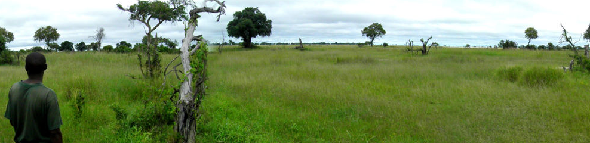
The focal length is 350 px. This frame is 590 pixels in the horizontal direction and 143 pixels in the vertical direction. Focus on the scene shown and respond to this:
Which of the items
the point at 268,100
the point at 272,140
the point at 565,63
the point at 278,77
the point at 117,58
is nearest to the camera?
the point at 272,140

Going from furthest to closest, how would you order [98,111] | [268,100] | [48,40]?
[48,40] → [268,100] → [98,111]

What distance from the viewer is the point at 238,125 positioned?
516 centimetres

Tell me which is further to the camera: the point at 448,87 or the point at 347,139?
the point at 448,87

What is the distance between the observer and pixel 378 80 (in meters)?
10.5

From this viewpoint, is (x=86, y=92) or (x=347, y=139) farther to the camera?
(x=86, y=92)

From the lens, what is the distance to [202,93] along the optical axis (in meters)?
4.36

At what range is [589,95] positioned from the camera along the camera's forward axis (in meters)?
7.13

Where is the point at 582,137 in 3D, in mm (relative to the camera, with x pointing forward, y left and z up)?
(4771, -4255, -988)

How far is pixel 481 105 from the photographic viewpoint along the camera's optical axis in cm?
691

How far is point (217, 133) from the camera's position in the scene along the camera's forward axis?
4771 millimetres

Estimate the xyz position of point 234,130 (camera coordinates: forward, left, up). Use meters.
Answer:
(4.94, 0.82, -0.82)

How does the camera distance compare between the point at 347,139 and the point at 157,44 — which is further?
the point at 157,44

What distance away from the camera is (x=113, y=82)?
9313 millimetres

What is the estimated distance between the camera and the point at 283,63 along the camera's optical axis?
1749 cm

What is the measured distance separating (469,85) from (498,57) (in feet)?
47.2

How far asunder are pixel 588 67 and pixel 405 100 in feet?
26.8

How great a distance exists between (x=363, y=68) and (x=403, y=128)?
830cm

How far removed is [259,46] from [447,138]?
4340cm

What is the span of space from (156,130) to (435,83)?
25.0 ft

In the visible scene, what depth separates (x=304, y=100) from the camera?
301 inches

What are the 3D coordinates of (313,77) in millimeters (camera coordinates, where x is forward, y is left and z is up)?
(11390, -641, -186)

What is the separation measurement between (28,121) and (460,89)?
27.6ft
